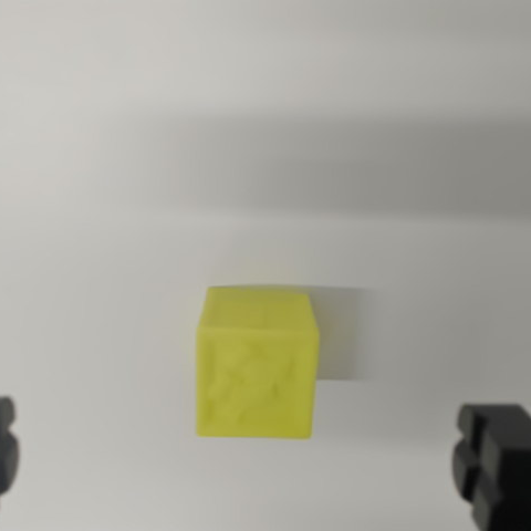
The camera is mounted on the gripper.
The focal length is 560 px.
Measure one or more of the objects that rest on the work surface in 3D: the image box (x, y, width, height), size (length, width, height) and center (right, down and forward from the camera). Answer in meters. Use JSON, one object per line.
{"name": "yellow cube", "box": [197, 288, 122, 150], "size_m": [0.054, 0.053, 0.056], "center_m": [-0.005, 0.044, 0.278]}

